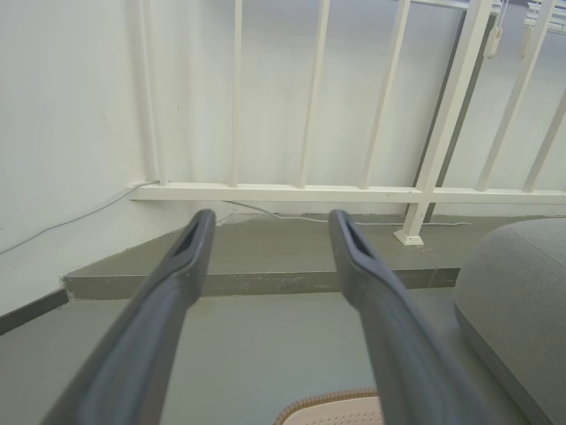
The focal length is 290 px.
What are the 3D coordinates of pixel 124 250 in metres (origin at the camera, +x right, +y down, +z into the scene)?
(-0.445, 0.107, 0.775)

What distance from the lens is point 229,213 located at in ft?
3.410

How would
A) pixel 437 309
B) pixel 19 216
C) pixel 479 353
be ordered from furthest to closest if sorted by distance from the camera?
pixel 437 309, pixel 479 353, pixel 19 216

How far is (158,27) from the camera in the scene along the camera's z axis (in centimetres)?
62.6

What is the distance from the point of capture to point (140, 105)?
659 mm

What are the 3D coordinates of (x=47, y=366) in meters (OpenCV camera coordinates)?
(-0.478, 0.316, 0.539)

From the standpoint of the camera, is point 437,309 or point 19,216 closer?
point 19,216

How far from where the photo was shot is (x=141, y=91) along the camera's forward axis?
645 mm

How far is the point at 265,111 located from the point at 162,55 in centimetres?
37.4

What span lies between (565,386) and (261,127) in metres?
0.917

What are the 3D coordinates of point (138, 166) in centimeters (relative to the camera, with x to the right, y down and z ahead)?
(-37.7, -12.0, 72.2)

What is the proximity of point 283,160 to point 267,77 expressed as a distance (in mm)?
287

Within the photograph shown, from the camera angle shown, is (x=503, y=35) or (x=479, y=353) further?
(x=503, y=35)

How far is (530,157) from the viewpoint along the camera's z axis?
1.013 meters

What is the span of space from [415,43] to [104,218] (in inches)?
42.21

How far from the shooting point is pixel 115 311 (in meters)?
0.684

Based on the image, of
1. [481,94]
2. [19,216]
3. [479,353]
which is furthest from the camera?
[481,94]

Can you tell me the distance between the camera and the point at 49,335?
598 mm

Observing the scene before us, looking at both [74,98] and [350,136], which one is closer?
[74,98]

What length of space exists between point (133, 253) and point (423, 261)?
2.754ft

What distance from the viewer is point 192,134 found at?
826 millimetres

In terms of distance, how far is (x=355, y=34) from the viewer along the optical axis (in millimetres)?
887

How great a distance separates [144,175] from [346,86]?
701 mm
